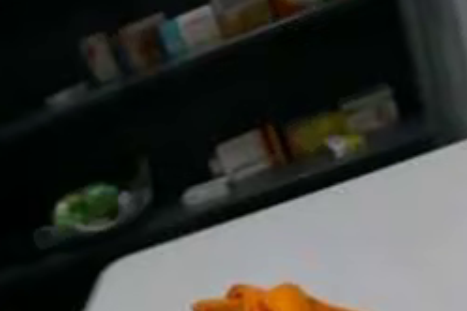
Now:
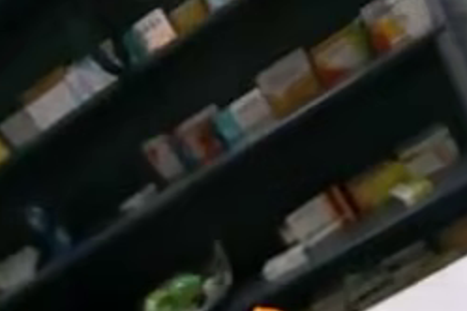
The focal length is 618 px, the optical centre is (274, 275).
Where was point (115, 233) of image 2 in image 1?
[36, 125]
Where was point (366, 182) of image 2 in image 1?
[303, 127]
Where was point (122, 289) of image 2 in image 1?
[36, 187]
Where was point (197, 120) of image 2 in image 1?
[142, 27]
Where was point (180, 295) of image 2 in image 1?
[94, 203]
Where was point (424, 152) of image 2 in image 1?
[365, 108]
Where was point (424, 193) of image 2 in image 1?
[357, 149]
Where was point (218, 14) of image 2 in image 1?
out of view
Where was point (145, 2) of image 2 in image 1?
out of view
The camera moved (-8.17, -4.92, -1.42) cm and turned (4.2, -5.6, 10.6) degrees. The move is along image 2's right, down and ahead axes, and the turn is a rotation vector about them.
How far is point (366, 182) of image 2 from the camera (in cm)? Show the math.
Same point in image 1: (303, 127)
Lens distortion: small
With the camera's turn undone = (303, 127) rotated by (-4.2, 5.6, -10.6) degrees = (339, 165)
Disparity in x = 339 - 366 = -27 px
Pixels from centre = 339 - 274 = 65 px
Depth = (focal length * move right - pixels from centre * move ahead) / disparity = (618 * (-8.17) - 65 * (-1.42)) / (-27) = (-5049.06 - (-92.3)) / (-27) = -4956.76 / (-27) = 183.6 cm
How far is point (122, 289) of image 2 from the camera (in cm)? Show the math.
Same point in image 1: (36, 187)
Lens distortion: small
With the camera's turn undone = (36, 187) rotated by (-4.2, 5.6, -10.6) degrees = (96, 273)
Disparity in x = 96 - 122 = -26 px
Pixels from centre = 96 - 274 = -178 px
Depth = (focal length * move right - pixels from centre * move ahead) / disparity = (618 * (-8.17) - (-178) * (-1.42)) / (-26) = (-5049.06 - 252.76) / (-26) = -5301.82 / (-26) = 203.9 cm
